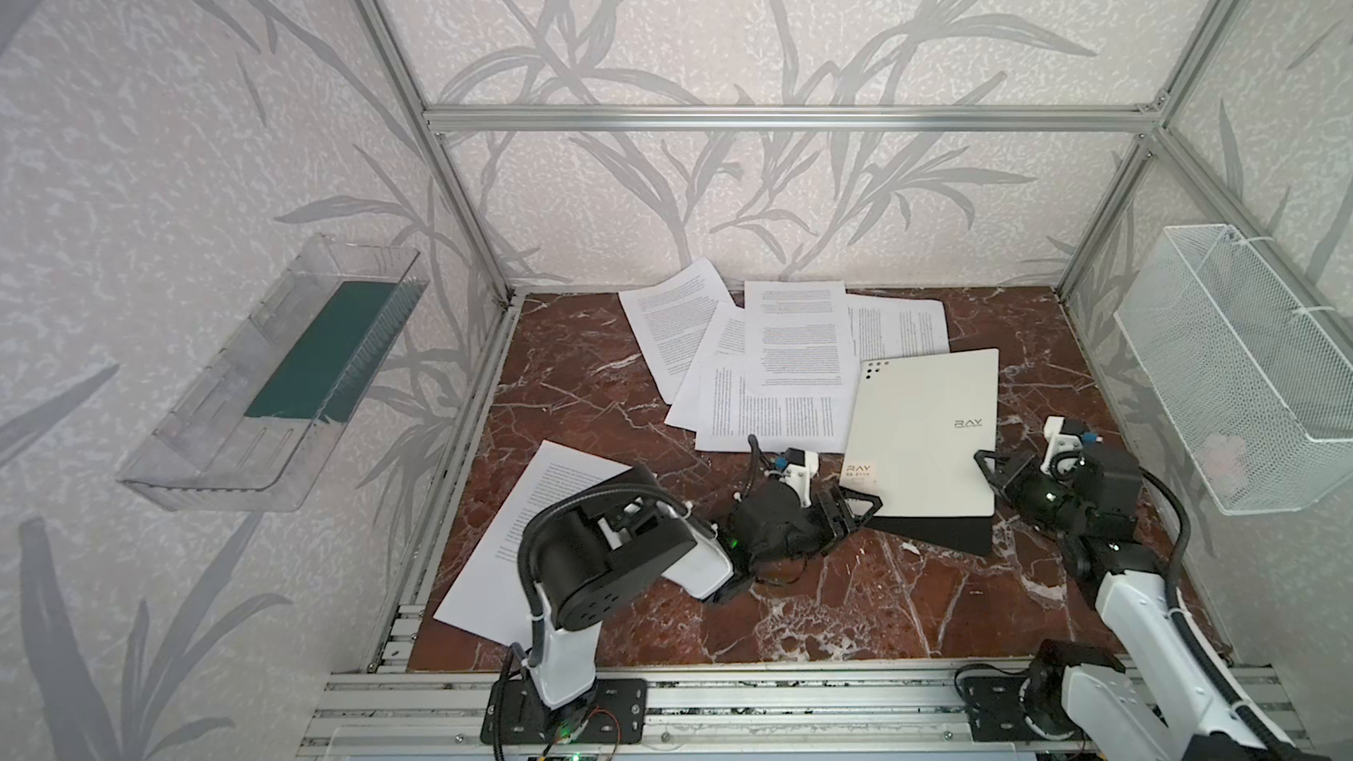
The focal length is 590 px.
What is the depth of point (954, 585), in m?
0.861
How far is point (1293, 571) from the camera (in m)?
0.759
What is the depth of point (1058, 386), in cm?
109.2
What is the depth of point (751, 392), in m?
1.075
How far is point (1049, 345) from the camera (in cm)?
115.6
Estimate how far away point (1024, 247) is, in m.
1.217
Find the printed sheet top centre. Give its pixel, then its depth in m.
(795, 334), 1.163 m
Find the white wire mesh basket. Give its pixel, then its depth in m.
(1258, 416), 0.789 m
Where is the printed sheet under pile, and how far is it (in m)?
(720, 335), 1.159 m
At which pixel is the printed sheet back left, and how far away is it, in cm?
(671, 308), 121.5 cm
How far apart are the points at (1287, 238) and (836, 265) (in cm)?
70.7
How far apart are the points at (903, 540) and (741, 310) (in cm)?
53.7
